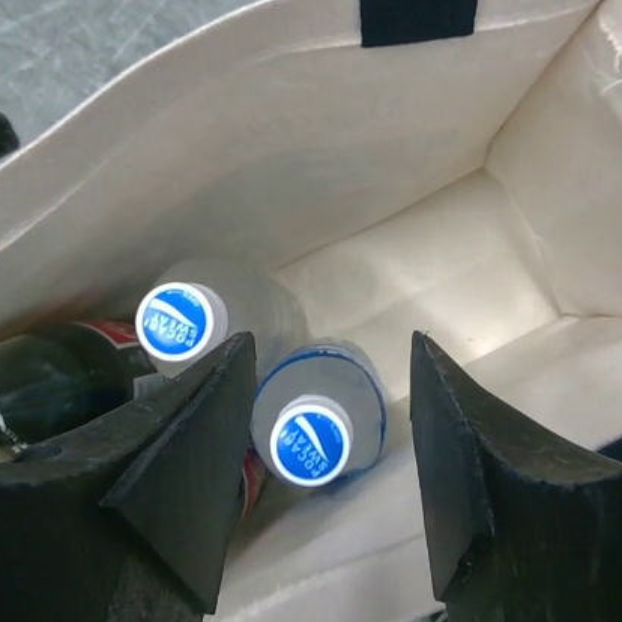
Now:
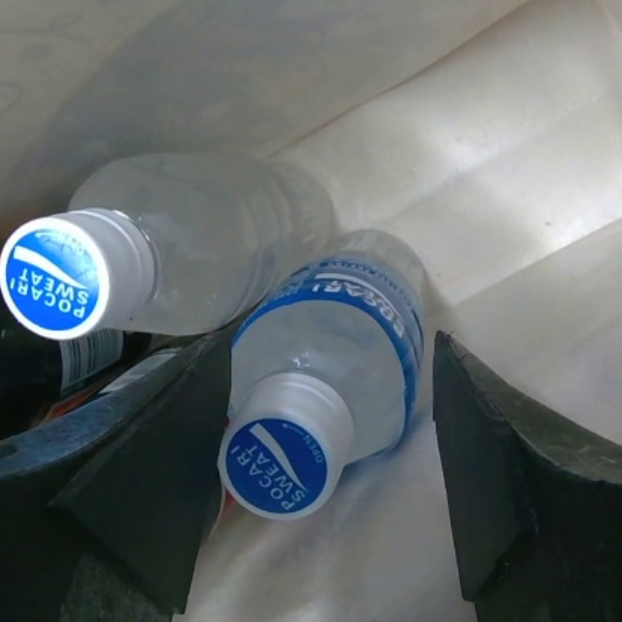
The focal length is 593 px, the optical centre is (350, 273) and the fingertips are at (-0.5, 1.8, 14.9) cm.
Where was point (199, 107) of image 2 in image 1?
[226, 233]
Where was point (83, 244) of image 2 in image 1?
[198, 299]
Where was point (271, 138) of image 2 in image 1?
[266, 261]
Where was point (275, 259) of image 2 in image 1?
[280, 344]
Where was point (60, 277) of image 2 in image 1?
[181, 319]
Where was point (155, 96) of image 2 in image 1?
[206, 221]
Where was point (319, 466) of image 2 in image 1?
[338, 445]
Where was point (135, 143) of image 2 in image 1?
[182, 253]
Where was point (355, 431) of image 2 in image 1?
[354, 439]
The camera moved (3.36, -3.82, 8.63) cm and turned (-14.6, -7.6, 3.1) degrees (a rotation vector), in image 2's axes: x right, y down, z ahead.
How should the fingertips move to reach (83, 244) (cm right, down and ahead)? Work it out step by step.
Match in image 1: (198, 299)
Lens distortion: small
With the camera's turn undone = (198, 299) rotated by (14.6, 7.6, -3.1) degrees = (275, 153)
Disparity in x = 275 - 83 = 192 px
Pixels from centre = 275 - 350 = -75 px
Depth = (focal length × move right - pixels from centre × move ahead) / disparity = (593 × 3.36 - (-75) × 8.63) / 192 = (1992.48 - (-647.25)) / 192 = 2639.73 / 192 = 13.7 cm
Right of the camera = (x - centre x) × depth / focal length = (83 - 350) × 13.7 / 593 = -6.2 cm
Down from the camera = (y - centre y) × depth / focal length = (244 - 273) × 13.7 / 593 = -0.7 cm
From the fingertips = (right, down, depth) - fingertips = (-6.2, -0.7, 13.7) - (-0.5, 1.8, 14.9) = (-5.7, -2.5, -1.2) cm
Between the fingers? no
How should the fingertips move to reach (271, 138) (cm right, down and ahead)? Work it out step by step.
Match in image 1: (266, 261)
Lens distortion: small
With the camera's turn undone = (266, 261) rotated by (14.6, 7.6, -3.1) degrees = (339, 109)
Disparity in x = 339 - 271 = 68 px
Pixels from centre = 339 - 350 = -11 px
Depth = (focal length × move right - pixels from centre × move ahead) / disparity = (593 × 3.36 - (-11) × 8.63) / 68 = (1992.48 - (-94.93)) / 68 = 2087.41 / 68 = 30.7 cm
Right of the camera = (x - centre x) × depth / focal length = (271 - 350) × 30.7 / 593 = -4.1 cm
Down from the camera = (y - centre y) × depth / focal length = (138 - 273) × 30.7 / 593 = -7.0 cm
From the fingertips = (right, down, depth) - fingertips = (-4.1, -7.0, 30.7) - (-0.5, 1.8, 14.9) = (-3.6, -8.8, 15.8) cm
Between the fingers? no
